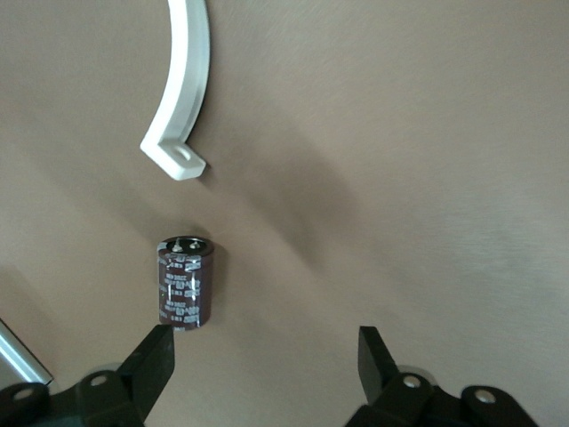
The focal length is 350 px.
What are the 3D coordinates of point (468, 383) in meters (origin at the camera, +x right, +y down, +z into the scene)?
(0.110, 0.101, 0.206)

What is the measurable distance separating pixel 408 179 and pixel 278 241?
0.08m

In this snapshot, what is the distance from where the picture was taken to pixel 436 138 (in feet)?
0.55

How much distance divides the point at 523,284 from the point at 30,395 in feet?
0.71

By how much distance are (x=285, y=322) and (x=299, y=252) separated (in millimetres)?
49

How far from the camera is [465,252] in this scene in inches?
7.17

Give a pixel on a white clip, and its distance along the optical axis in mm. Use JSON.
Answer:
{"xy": [187, 80], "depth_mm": 158}

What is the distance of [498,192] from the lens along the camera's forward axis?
0.17 meters

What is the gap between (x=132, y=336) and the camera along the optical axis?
0.24 m

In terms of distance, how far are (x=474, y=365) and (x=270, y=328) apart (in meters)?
0.12

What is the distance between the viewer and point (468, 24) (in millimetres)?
151

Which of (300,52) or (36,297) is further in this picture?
(36,297)

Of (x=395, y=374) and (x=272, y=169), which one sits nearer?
(x=395, y=374)

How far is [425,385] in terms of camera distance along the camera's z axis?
0.343 ft

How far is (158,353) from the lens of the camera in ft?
0.44

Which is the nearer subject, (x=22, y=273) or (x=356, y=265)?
(x=356, y=265)

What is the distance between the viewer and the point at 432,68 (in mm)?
159

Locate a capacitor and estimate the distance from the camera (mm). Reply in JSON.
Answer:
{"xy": [185, 284], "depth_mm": 186}

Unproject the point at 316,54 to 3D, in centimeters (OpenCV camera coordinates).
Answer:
(1.4, -7.8, 16.4)
